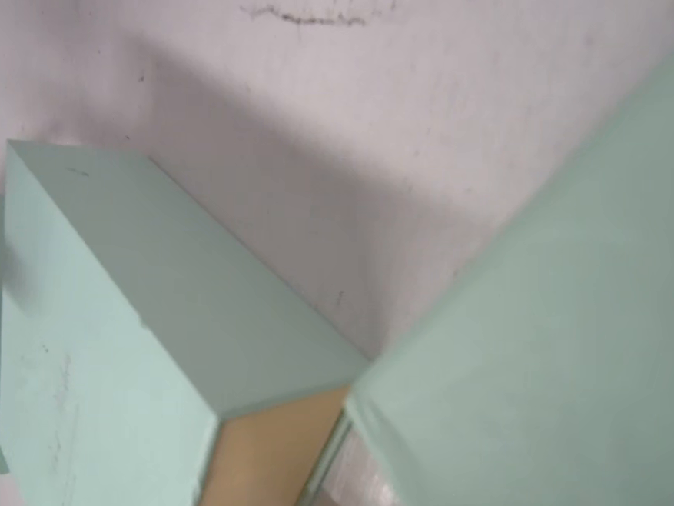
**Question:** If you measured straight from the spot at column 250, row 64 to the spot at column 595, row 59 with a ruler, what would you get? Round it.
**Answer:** 2 inches.

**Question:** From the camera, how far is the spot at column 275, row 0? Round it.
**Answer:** 4 inches.

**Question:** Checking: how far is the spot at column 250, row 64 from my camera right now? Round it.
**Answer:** 4 inches.

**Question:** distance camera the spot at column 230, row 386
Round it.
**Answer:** 3 inches.

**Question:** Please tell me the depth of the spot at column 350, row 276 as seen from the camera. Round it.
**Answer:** 4 inches.

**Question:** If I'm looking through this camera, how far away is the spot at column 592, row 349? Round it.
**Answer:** 3 inches.

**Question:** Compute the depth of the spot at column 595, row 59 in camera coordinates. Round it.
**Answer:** 3 inches.

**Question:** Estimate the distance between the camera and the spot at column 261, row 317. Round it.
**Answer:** 4 inches.

